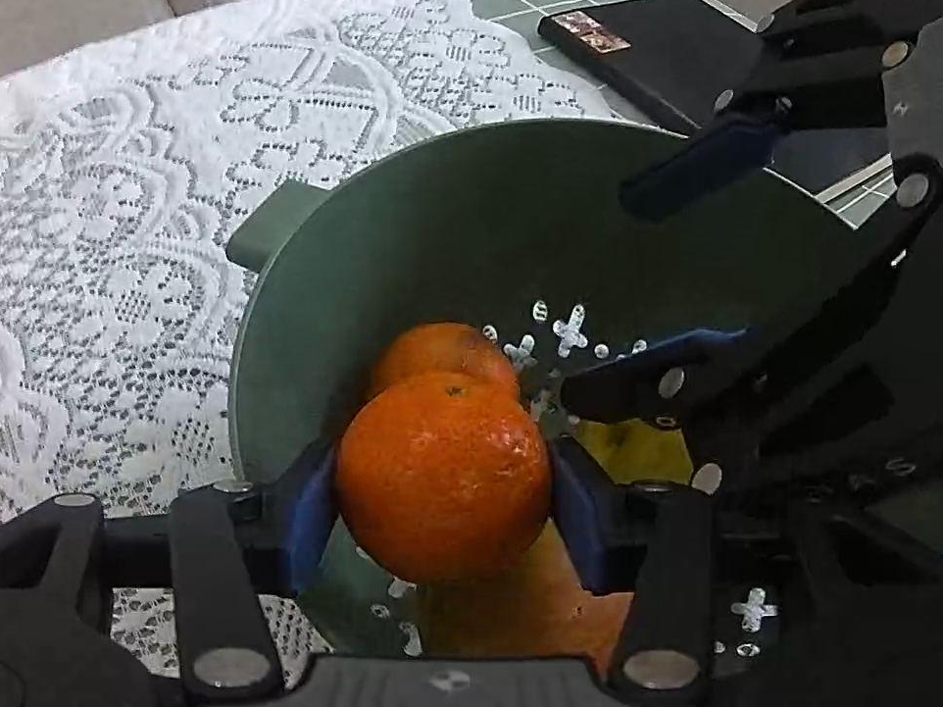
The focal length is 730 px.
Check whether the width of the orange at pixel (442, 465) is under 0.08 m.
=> Yes
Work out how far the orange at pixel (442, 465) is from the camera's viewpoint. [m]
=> 0.127
